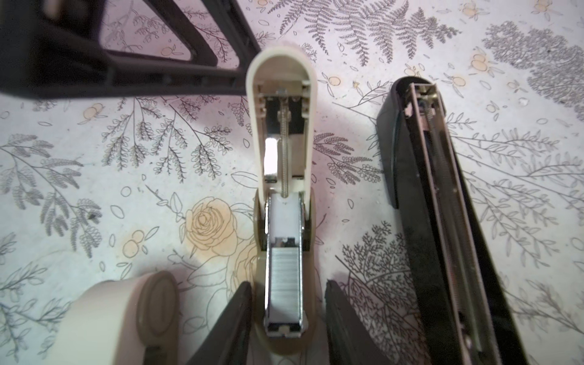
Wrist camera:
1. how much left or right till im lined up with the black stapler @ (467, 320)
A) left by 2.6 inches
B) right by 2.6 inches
B) right by 2.6 inches
